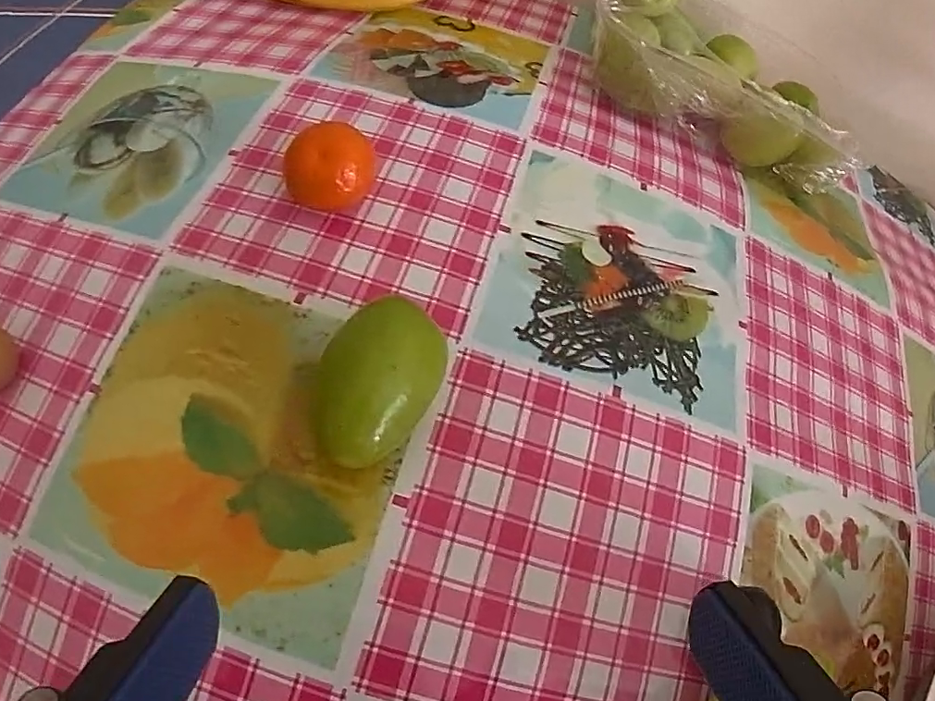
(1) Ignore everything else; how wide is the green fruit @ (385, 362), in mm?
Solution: Close to 35 millimeters.
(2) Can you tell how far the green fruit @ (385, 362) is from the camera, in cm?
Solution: About 16.2 centimeters.
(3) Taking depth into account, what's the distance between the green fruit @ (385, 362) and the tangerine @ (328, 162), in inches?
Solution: It's about 3.6 inches.
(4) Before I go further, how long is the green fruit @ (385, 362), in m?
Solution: Probably 0.053 meters.
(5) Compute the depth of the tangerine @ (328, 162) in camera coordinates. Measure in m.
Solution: 0.196 meters or so.
